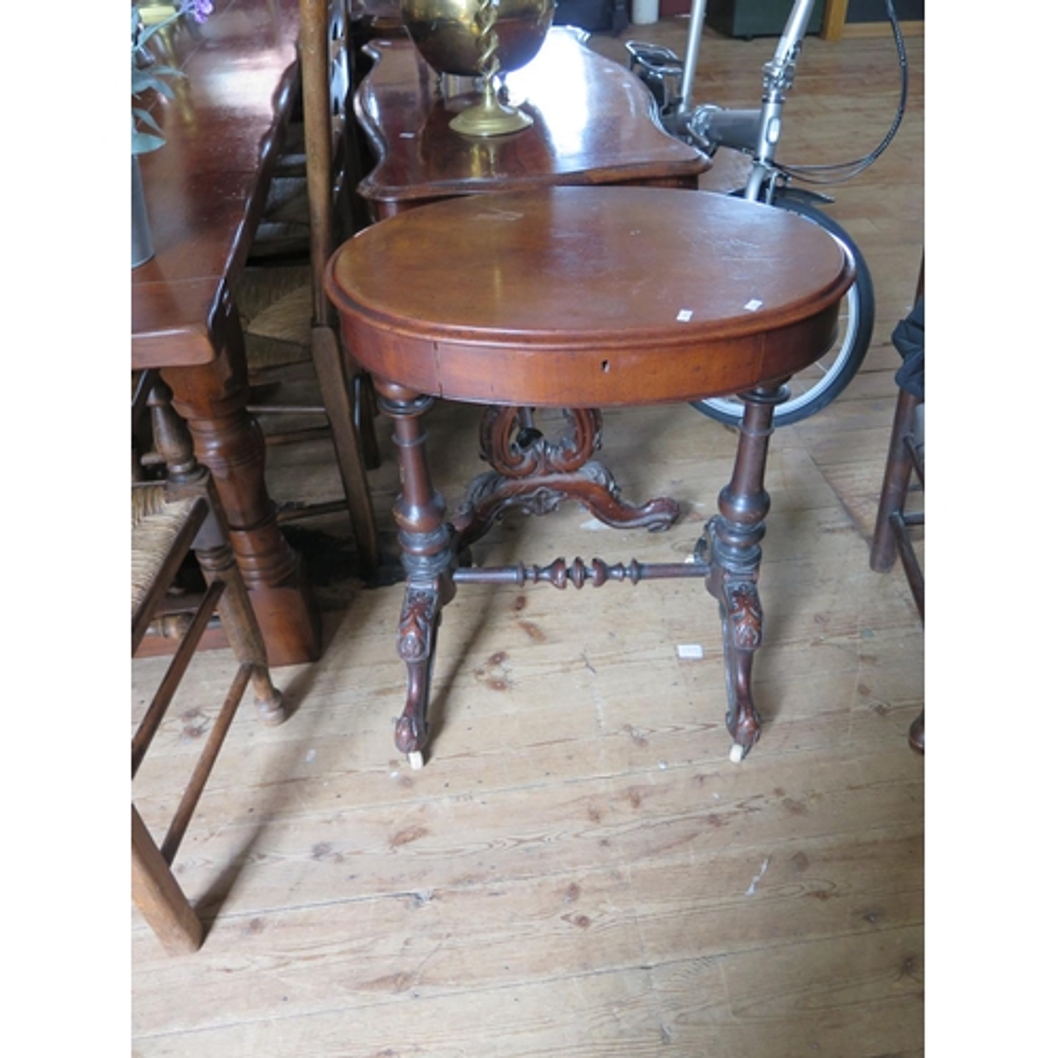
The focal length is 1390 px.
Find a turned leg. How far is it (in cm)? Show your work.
Position in the image: (417, 563)
Edge pixels: (409, 390), (422, 762)
Apparent size = √((422 − 409)² + (762 − 390)²) = 372 px
Physical size ≈ 57.6 cm
Distance = focal length × physical size / apparent size = 1390 × 57.6 / 372 = 215.2 cm
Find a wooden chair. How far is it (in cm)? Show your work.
Position in the image: (153, 574)
Edge pixels: (166, 388), (178, 951)
Apparent size = √((178 − 166)² + (951 − 388)²) = 563 px
Physical size ≈ 78.8 cm
Distance = focal length × physical size / apparent size = 1390 × 78.8 / 563 = 194.6 cm
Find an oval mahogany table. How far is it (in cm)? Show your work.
Position in the image: (580, 356)
Edge pixels: (394, 513), (805, 221)
Apparent size = √((805 − 394)² + (513 − 221)²) = 504 px
Physical size ≈ 68.0 cm
Distance = focal length × physical size / apparent size = 1390 × 68.0 / 504 = 187.5 cm
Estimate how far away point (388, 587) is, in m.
2.566
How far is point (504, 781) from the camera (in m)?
2.176
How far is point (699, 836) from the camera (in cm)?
209.1
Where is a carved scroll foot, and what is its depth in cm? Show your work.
Position in the image: (739, 659)
Edge pixels: (737, 580), (741, 758)
Apparent size = √((741 − 737)² + (758 − 580)²) = 178 px
Physical size ≈ 27.7 cm
Distance = focal length × physical size / apparent size = 1390 × 27.7 / 178 = 216.3 cm
